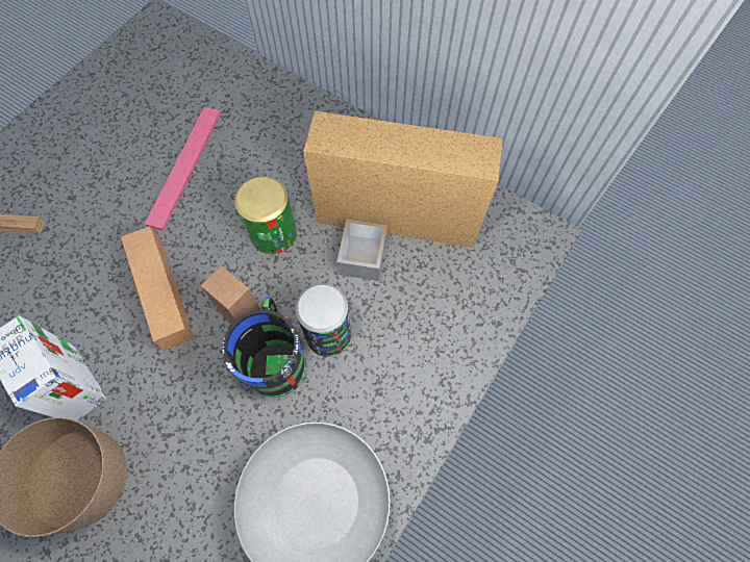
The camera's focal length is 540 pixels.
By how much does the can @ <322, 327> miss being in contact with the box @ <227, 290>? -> 58 millimeters
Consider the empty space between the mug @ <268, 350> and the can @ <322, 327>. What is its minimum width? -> 9 millimeters
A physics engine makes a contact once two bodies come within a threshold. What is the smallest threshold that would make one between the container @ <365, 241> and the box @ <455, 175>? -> 9 millimeters
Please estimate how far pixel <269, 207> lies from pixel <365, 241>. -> 167 millimeters
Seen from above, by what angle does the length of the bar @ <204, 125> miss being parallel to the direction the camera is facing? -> 15°
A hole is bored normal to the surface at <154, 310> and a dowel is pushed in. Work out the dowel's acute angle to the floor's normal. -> 0°
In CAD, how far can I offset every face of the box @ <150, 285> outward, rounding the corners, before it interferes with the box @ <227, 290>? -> 51 millimeters
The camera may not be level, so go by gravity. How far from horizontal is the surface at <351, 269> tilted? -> 89°
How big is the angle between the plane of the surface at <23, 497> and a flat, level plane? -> 84°
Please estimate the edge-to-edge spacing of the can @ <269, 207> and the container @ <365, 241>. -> 77 millimeters
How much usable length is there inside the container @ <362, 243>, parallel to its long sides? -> 61 millimeters
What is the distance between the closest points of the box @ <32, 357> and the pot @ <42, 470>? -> 8 millimeters
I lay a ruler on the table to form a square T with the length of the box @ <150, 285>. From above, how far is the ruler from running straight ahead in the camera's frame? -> 65°
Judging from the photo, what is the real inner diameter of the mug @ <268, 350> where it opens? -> 82 millimeters
